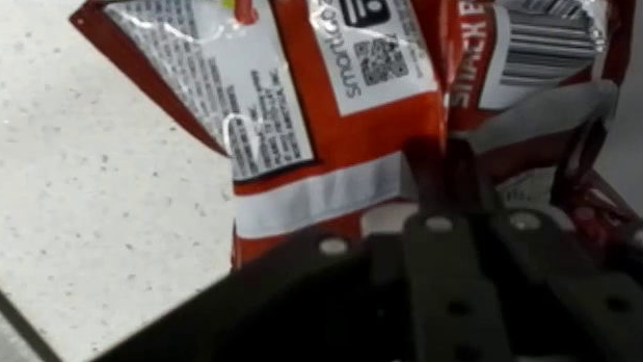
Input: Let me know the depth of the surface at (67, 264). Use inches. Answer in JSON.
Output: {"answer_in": 13.0}
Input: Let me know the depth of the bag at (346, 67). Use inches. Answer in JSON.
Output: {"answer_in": 6.4}
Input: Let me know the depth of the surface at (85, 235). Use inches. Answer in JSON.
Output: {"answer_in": 12.9}
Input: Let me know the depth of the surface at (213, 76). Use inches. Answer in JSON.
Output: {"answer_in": 6.5}
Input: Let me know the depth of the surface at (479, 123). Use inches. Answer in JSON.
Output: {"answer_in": 6.7}
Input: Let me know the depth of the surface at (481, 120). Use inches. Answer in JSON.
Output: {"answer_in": 6.7}
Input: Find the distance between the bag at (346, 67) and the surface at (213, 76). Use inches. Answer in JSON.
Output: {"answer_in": 1.1}
